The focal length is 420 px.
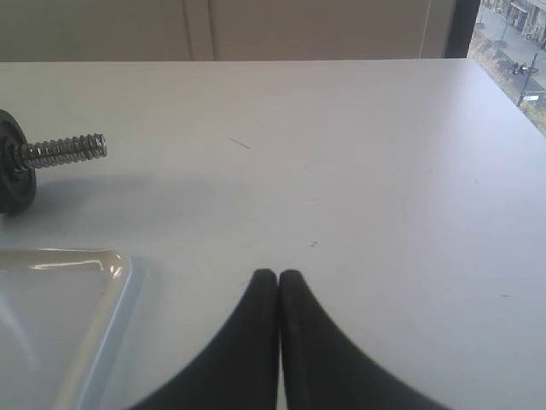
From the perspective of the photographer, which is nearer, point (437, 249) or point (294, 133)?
point (437, 249)

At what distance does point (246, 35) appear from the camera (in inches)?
26.08

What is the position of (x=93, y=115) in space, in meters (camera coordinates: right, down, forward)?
(-0.194, -0.078, 0.462)

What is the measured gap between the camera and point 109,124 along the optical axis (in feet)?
1.457

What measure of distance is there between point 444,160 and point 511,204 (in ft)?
0.234

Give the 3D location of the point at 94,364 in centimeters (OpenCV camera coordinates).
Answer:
(-9.2, 9.2, 21.9)

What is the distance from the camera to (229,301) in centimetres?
25.8

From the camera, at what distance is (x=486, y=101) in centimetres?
48.8

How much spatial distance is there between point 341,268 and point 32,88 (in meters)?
0.455

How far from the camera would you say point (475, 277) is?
27.7cm

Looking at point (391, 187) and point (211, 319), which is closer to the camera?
point (211, 319)

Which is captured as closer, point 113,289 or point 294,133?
point 113,289

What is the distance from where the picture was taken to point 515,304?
0.259m

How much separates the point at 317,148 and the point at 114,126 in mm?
212

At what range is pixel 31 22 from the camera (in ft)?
2.145

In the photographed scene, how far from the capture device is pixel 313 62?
23.08 inches

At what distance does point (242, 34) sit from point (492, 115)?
15.13 inches

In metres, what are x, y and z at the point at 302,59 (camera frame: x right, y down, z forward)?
(0.050, -0.207, 0.682)

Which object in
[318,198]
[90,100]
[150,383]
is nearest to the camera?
[150,383]

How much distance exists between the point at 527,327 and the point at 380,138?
22.0 cm

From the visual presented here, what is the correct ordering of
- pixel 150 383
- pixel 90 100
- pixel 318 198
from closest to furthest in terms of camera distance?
pixel 150 383 → pixel 318 198 → pixel 90 100

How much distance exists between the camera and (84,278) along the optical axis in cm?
26.6

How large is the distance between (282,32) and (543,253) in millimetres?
495
